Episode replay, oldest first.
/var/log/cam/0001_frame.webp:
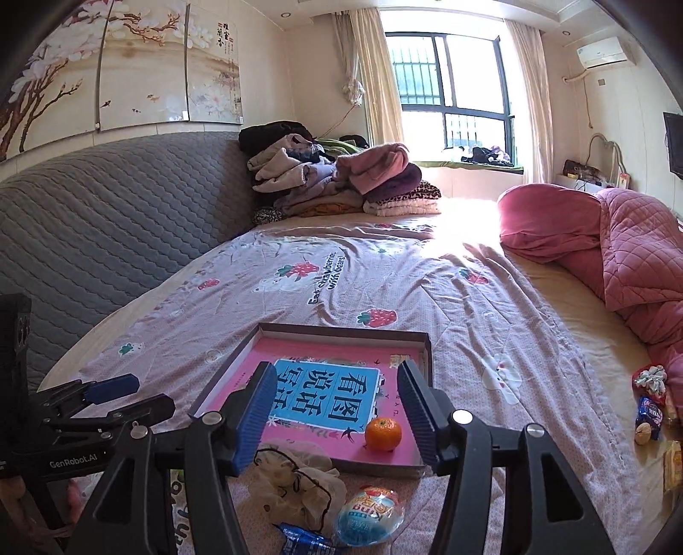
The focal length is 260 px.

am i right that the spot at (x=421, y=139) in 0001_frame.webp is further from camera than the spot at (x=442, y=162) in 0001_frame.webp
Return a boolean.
true
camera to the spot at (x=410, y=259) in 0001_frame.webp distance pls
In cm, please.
roughly 68 centimeters
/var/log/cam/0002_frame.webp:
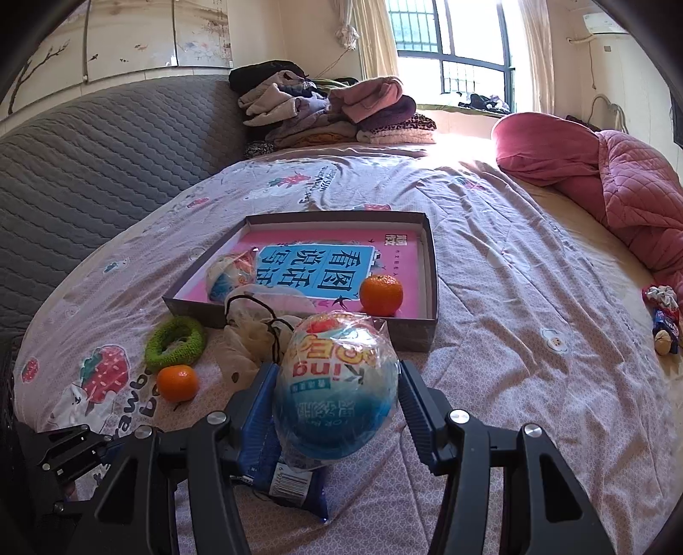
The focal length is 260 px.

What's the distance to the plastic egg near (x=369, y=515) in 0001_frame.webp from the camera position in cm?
roughly 16 centimeters
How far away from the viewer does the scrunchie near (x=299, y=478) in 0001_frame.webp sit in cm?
roughly 20 centimeters
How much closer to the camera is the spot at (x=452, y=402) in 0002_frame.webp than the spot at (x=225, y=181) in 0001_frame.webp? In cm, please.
98 centimeters
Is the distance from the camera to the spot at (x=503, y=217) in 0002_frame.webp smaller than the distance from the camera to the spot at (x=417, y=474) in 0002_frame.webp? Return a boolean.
false
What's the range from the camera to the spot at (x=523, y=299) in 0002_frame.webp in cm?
roughly 23 centimeters
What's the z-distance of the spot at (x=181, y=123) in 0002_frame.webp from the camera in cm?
roughly 78 centimeters
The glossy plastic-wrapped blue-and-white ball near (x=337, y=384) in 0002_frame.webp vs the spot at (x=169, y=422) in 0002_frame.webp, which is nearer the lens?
the glossy plastic-wrapped blue-and-white ball near (x=337, y=384) in 0002_frame.webp
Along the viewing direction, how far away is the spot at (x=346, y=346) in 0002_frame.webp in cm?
roughly 10 centimeters
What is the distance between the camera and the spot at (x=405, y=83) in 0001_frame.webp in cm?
roughly 243 centimeters
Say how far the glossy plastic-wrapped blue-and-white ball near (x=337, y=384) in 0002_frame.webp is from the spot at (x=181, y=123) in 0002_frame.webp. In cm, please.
roughly 124 centimeters
